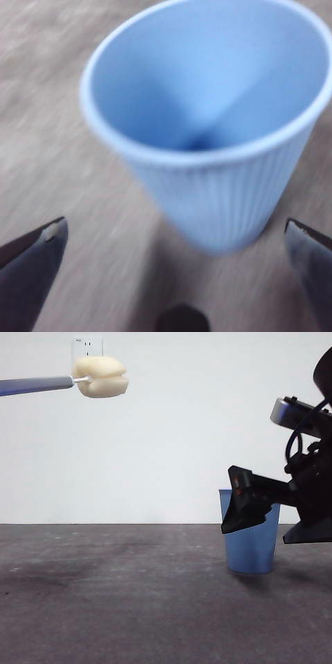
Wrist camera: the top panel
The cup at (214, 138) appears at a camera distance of 6.8 inches.
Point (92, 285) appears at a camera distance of 7.0 inches.
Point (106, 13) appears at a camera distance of 13.7 inches.
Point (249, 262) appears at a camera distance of 6.6 inches.
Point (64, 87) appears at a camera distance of 11.3 inches.
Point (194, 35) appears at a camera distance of 5.2 inches.
